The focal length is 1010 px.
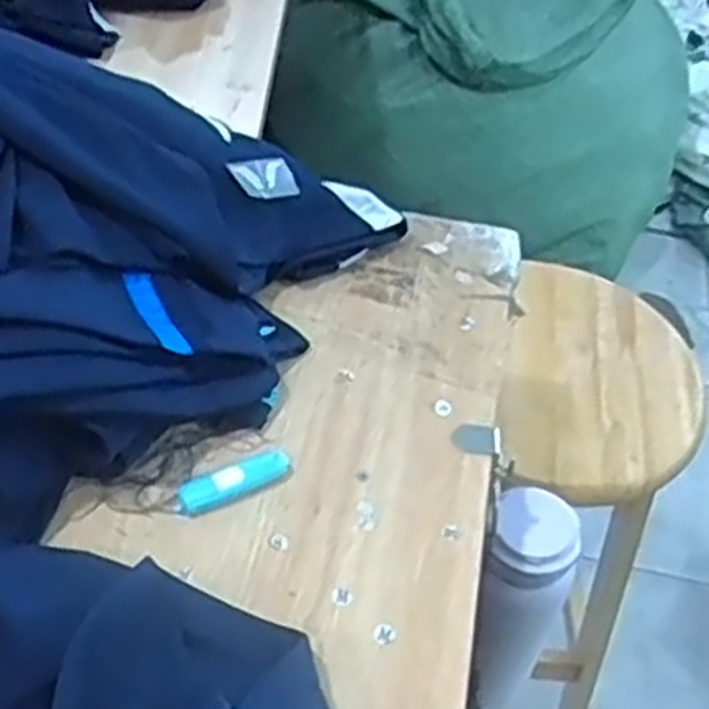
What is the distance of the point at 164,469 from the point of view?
605mm

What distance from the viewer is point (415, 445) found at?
64.2 centimetres

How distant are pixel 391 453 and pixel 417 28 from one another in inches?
41.29

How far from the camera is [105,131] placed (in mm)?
619

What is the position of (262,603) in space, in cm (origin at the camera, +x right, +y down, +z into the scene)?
(-5.1, 13.8, 55.3)

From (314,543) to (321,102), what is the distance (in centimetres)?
110.4

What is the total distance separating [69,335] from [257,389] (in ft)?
0.432

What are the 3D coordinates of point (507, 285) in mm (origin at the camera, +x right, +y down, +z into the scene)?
(107, -49, 737)

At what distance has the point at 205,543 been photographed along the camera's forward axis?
0.572 meters

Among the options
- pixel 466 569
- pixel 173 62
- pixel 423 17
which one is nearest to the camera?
pixel 466 569

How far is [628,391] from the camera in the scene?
935mm

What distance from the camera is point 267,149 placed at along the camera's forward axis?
0.730 metres

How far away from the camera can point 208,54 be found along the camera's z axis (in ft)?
3.221

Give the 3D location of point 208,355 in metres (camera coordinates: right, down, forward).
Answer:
(-0.088, 0.000, 0.598)

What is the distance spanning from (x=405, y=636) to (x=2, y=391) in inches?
10.04

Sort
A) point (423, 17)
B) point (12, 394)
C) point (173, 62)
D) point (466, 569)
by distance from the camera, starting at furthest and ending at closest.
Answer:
point (423, 17) > point (173, 62) > point (466, 569) > point (12, 394)

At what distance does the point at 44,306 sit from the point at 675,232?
1.624m

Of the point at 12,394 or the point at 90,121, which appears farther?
the point at 90,121

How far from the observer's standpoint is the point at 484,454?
643 millimetres

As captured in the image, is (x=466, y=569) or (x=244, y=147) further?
(x=244, y=147)

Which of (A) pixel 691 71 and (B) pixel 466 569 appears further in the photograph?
(A) pixel 691 71

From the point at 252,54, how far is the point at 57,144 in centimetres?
42.7

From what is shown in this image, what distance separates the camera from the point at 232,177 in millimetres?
674
